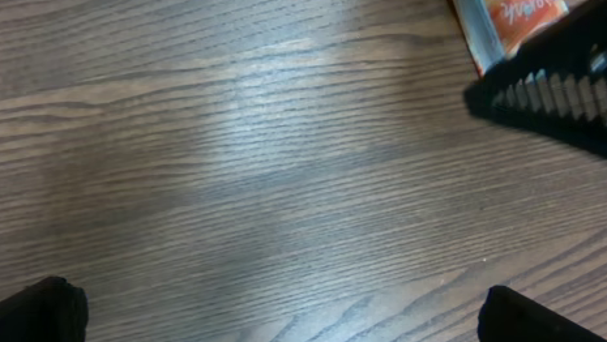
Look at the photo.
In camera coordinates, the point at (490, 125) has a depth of twenty-eight centimetres.
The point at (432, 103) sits twenty-seven centimetres from the camera.
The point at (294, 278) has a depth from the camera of twenty-six centimetres.
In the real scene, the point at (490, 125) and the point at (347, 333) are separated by sixteen centimetres, point to point.
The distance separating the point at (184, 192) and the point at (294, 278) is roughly eight centimetres.
